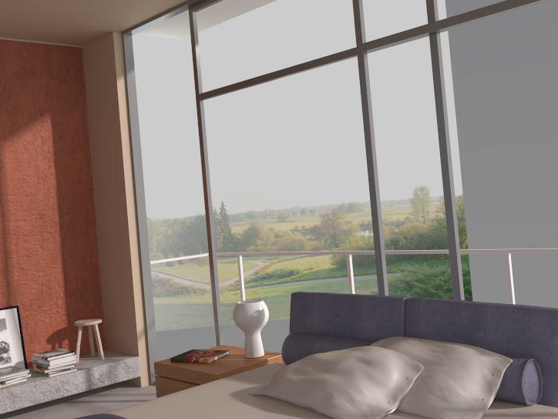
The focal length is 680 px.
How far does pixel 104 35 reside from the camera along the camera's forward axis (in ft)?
20.1

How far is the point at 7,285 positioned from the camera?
19.2 feet

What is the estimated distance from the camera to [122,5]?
5332mm

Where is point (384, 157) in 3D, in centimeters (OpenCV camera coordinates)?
(359, -179, 2333)

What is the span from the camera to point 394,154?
2336 centimetres

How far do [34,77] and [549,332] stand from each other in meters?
4.93

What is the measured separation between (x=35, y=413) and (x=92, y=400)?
463 mm

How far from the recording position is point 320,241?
23.2m

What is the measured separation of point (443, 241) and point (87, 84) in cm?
1874

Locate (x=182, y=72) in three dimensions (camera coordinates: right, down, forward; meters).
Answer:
(-3.26, -4.63, 22.89)

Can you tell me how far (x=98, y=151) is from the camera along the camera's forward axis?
6.35m

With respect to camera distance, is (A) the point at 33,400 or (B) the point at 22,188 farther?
(B) the point at 22,188

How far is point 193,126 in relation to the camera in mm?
22918

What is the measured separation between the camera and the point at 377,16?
2331 cm

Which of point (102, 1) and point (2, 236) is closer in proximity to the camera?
point (102, 1)

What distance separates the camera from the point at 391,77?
2335 centimetres

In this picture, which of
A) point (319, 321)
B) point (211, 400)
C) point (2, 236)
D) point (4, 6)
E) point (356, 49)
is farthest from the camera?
point (2, 236)

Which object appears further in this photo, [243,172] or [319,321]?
[243,172]

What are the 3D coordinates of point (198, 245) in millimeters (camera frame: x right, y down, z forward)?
(-2696, 1210, 22919)

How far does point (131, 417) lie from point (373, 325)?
1.32 metres

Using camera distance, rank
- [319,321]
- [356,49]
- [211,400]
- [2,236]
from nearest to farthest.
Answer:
1. [211,400]
2. [319,321]
3. [356,49]
4. [2,236]

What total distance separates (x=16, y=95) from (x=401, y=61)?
1900 centimetres

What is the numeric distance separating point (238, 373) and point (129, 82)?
3138 millimetres
